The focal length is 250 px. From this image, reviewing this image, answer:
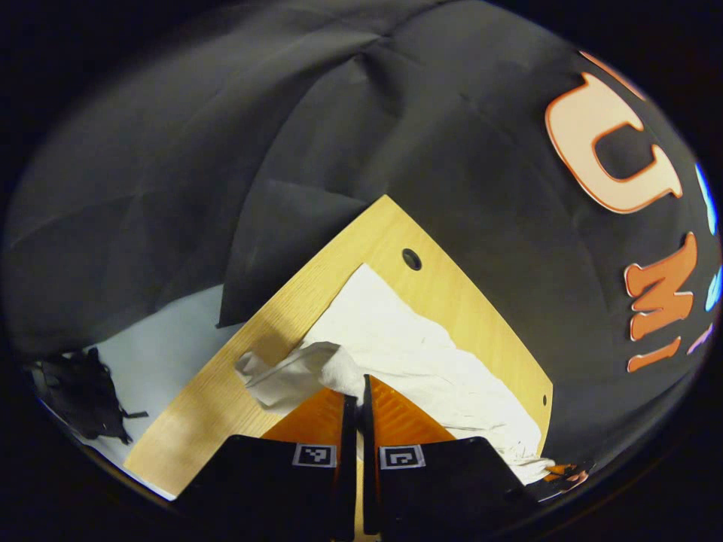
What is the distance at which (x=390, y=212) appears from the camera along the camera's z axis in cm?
53.6

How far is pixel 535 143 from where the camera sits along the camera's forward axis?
292mm

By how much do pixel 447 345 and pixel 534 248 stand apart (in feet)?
1.087

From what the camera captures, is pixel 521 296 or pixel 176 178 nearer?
pixel 176 178

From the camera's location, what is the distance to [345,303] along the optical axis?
328 millimetres

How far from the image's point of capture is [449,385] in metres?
0.351

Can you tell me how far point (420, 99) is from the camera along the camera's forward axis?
31.4cm

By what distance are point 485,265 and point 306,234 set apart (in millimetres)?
472

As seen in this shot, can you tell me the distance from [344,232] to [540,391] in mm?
944

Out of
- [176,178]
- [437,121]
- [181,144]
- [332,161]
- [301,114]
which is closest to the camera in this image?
[181,144]

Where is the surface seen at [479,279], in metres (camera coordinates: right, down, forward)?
(0.326, 0.026, 0.605)

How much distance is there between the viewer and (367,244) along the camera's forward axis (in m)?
0.423

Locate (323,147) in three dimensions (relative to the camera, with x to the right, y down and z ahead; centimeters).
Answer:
(-7.2, -27.0, 40.0)

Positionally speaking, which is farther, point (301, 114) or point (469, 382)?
point (469, 382)

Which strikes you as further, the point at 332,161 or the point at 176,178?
the point at 332,161

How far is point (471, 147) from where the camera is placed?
0.371 metres

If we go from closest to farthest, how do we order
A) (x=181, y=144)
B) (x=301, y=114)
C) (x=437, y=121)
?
(x=181, y=144), (x=301, y=114), (x=437, y=121)

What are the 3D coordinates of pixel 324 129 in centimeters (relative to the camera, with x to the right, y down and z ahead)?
(-6.5, -29.2, 35.8)

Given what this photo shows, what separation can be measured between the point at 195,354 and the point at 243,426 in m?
0.708

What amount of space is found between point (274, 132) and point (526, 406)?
1.021 metres

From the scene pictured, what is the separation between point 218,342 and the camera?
0.739 meters

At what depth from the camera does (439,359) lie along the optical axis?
36.7 cm

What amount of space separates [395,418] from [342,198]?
21.30 inches
